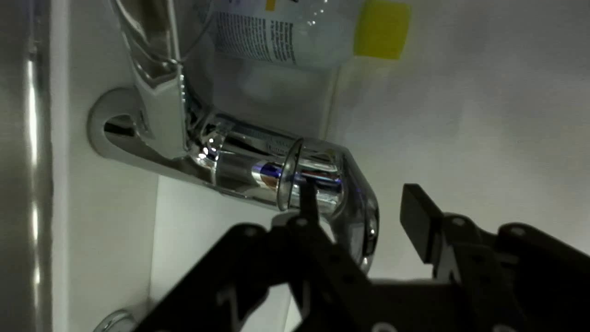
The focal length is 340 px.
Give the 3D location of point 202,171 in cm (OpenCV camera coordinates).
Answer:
(-6.5, 0.2, 22.9)

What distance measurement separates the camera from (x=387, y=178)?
11.39 inches

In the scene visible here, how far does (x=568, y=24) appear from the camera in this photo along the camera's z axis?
228 mm

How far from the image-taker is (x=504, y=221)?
0.892ft

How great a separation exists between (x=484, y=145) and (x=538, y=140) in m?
0.036

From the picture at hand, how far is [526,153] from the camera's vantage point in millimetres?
255

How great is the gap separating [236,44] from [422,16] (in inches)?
5.46

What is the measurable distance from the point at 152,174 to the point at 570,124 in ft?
1.165

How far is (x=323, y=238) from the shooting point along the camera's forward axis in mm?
113

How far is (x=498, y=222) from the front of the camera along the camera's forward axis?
273 millimetres

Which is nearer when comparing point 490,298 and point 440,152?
point 490,298

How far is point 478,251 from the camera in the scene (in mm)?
100

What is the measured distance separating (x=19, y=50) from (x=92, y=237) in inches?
6.02

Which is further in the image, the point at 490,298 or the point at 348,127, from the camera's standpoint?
the point at 348,127

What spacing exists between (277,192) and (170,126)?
7.6 centimetres

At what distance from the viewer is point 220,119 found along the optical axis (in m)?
0.230

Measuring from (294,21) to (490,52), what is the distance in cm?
14.7

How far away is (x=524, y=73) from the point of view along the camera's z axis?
242 millimetres

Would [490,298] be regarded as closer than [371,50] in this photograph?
Yes

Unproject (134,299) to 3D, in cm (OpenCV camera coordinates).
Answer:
(-18.0, 14.5, 37.3)

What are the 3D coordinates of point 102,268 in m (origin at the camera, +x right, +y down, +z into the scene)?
(-0.180, 0.092, 0.311)

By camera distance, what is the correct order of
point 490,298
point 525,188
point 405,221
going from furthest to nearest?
point 525,188 > point 405,221 > point 490,298

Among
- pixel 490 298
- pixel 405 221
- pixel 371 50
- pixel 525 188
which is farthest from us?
pixel 525 188
